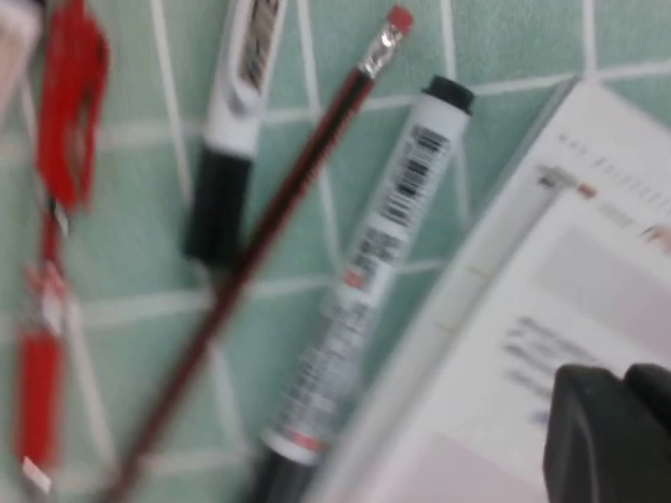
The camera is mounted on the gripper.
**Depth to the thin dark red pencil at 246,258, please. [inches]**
That's 8.2 inches.

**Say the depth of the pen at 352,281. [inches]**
Somewhere near 8.1 inches.

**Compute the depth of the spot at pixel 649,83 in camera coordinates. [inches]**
8.1 inches, roughly.

